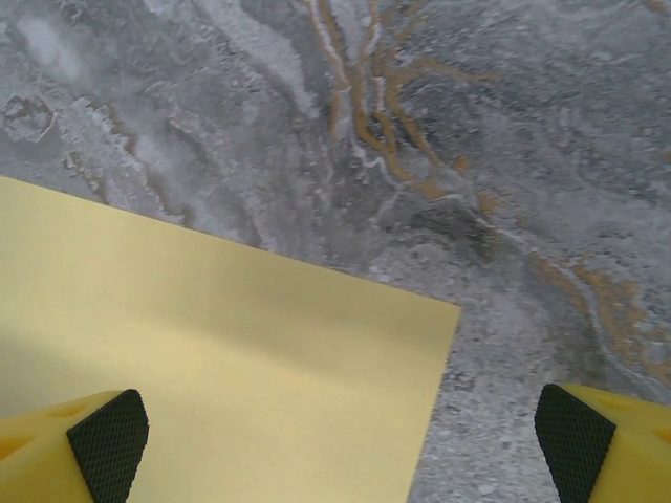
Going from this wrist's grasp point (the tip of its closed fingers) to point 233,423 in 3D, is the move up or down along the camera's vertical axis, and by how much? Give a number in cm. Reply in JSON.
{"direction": "down", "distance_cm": 1.8}

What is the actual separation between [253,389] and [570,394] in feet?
0.28

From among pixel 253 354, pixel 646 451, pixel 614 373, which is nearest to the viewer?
pixel 646 451

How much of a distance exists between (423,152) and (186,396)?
0.10m

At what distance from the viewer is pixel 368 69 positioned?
118 millimetres

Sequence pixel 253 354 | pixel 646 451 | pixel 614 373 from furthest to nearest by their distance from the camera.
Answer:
pixel 253 354 > pixel 614 373 > pixel 646 451

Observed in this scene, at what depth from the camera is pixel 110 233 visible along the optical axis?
0.14 meters

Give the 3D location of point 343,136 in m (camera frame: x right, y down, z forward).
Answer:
(0.002, -0.034, 0.119)

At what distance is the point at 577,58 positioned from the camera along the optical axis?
105mm

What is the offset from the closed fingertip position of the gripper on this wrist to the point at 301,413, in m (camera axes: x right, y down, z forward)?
(-0.012, 0.013, 0.029)

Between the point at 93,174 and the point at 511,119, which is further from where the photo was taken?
the point at 93,174

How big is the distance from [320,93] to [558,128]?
0.217 ft

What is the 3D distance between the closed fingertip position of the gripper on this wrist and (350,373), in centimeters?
2.6

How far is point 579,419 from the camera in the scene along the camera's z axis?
7.8cm

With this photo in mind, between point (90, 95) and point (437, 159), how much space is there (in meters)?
0.12

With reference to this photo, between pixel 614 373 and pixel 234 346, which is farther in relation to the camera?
pixel 234 346

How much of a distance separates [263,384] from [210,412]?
0.069 ft

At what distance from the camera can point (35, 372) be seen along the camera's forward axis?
0.14 m

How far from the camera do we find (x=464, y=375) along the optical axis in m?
0.11

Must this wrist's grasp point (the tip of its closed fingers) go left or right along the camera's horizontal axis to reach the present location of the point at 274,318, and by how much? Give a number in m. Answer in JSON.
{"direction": "left", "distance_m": 0.020}

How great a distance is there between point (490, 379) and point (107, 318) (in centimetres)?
12.3

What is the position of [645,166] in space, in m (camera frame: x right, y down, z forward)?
(0.078, -0.022, 0.102)

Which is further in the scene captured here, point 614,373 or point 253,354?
point 253,354

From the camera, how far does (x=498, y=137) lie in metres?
0.11

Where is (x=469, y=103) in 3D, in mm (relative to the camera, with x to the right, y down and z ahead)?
(36, -41, 111)

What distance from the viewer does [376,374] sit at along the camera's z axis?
117 mm

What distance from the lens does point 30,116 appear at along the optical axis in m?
0.14
